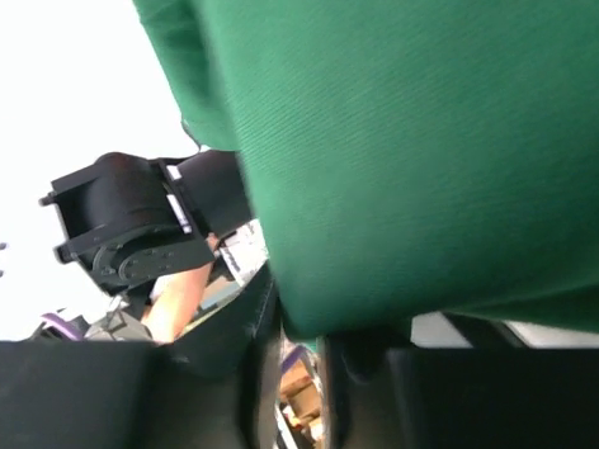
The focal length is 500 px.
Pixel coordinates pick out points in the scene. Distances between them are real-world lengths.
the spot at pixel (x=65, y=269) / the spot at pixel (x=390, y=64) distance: 0.289 m
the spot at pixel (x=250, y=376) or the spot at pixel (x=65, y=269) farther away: The spot at pixel (x=65, y=269)
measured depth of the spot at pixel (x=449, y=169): 0.068 m
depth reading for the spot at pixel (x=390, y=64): 0.068 m
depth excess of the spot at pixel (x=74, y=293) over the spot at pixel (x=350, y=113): 0.250 m
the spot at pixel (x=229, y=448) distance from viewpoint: 0.062 m
